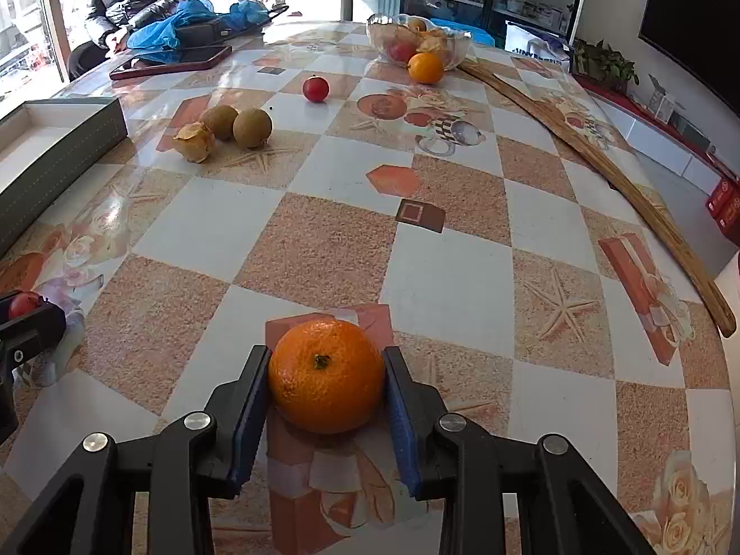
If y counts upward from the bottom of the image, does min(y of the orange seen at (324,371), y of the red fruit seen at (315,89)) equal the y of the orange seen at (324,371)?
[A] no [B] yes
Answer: B
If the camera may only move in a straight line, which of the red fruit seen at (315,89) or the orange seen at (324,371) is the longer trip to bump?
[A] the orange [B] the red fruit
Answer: B
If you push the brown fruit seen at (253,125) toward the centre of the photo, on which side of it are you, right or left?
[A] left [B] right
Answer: A
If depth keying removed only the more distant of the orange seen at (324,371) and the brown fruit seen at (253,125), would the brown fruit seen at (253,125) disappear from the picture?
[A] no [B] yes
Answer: B
